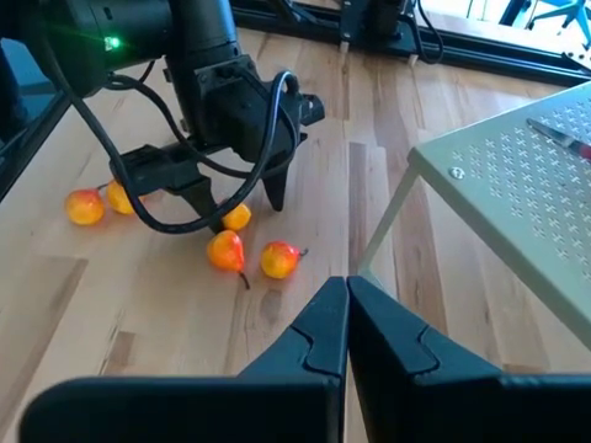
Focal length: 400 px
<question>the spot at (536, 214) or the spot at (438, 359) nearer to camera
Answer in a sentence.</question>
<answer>The spot at (438, 359) is the nearer one.</answer>
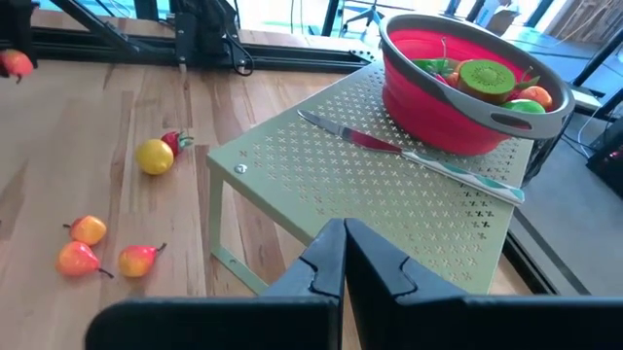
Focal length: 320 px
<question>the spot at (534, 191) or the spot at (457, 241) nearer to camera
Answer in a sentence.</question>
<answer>The spot at (457, 241) is the nearer one.</answer>
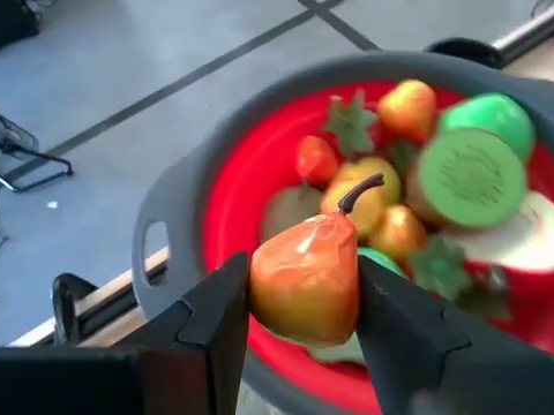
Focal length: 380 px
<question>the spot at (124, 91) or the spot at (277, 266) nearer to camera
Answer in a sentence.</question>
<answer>The spot at (277, 266) is the nearer one.</answer>
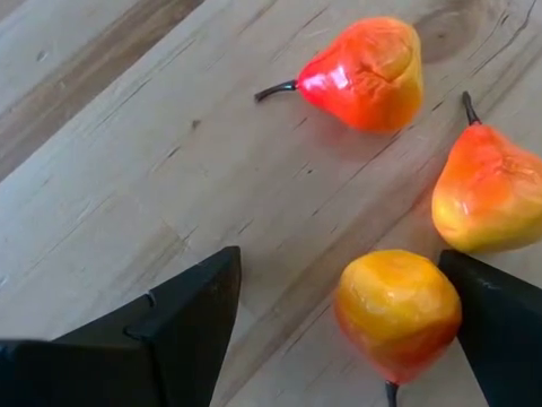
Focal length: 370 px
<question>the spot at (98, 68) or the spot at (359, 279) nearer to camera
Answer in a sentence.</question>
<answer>The spot at (359, 279) is the nearer one.</answer>
